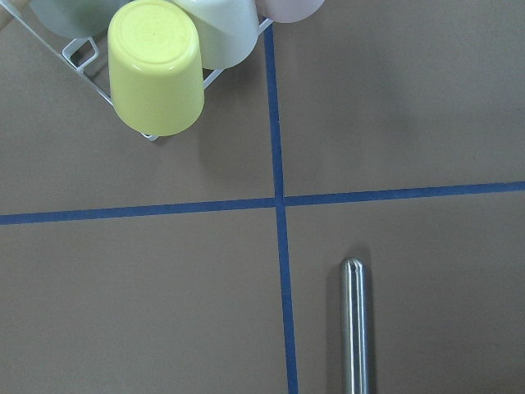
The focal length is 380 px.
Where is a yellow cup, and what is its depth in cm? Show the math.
Location: (156, 67)
Endpoints: (109, 71), (201, 64)
Apparent size = √((201 - 109)² + (71 - 64)²) = 92 px
Real size ≈ 6.2 cm
Depth = focal length × real size / apparent size = 380 × 6.2 / 92 = 25.6 cm
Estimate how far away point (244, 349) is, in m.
0.38
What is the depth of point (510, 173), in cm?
39.4
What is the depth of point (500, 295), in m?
0.38
